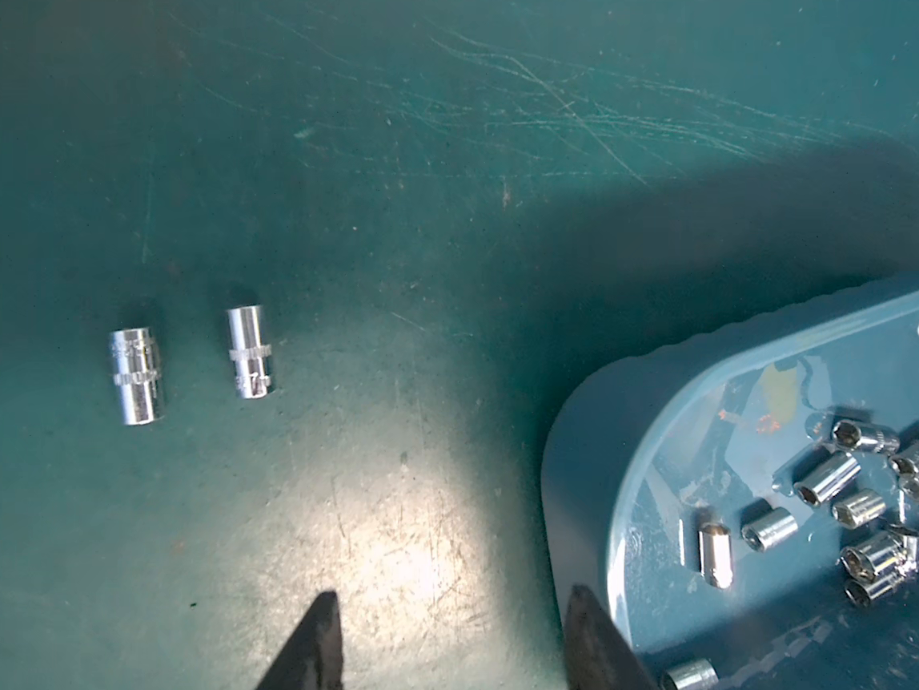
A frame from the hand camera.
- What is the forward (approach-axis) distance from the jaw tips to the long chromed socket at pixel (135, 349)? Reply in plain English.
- Counting only the direction the gripper points, the long chromed socket at pixel (135, 349) is ahead of the jaw tips by 6.2 cm.
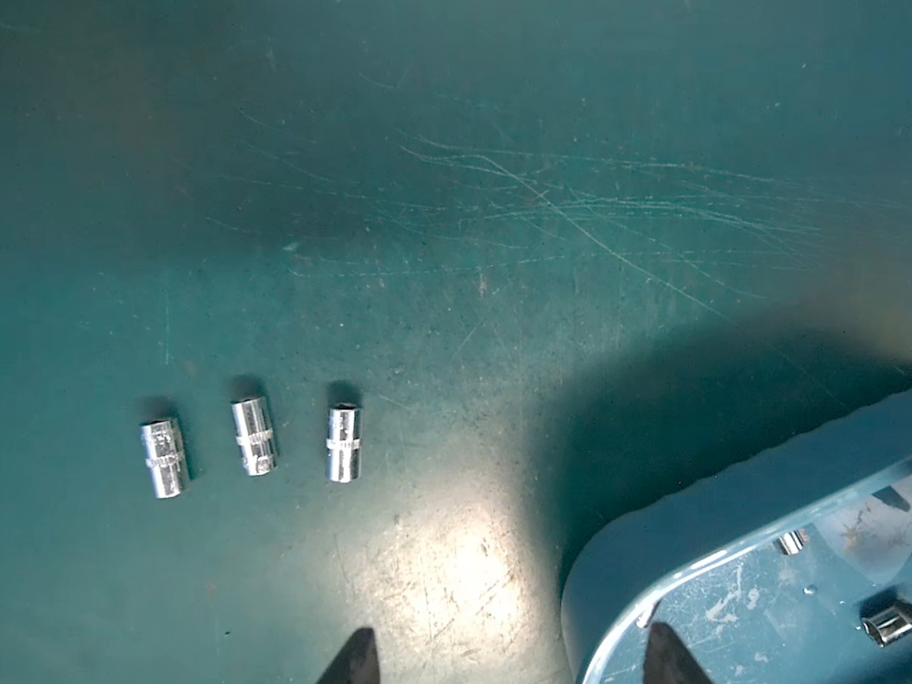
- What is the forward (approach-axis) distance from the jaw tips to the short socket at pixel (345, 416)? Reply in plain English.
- Counting only the direction the gripper points, the short socket at pixel (345, 416) is ahead of the jaw tips by 9.3 cm.
